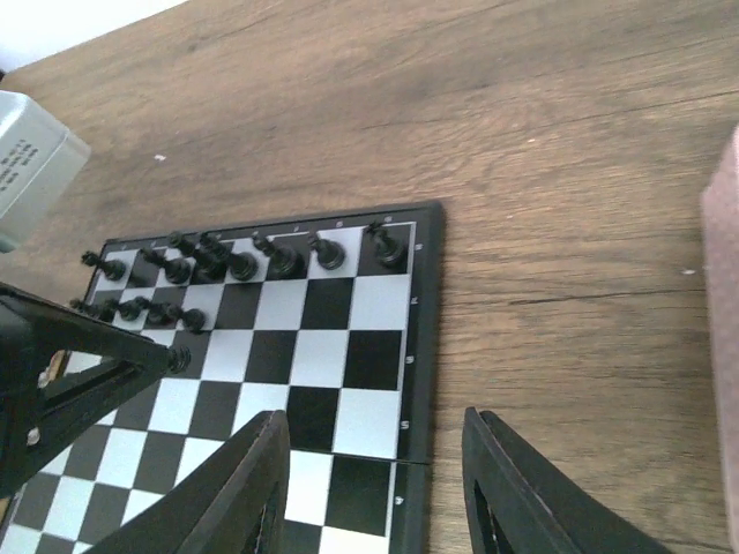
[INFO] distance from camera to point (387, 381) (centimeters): 22.8
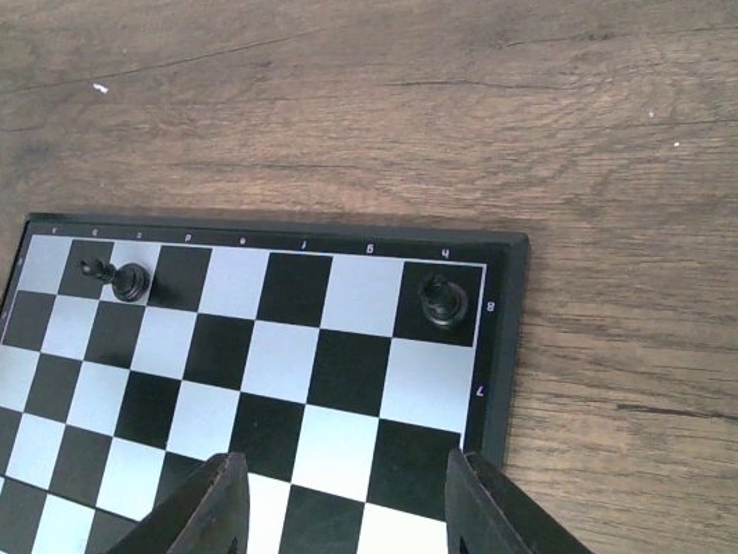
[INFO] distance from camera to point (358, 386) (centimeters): 21.2
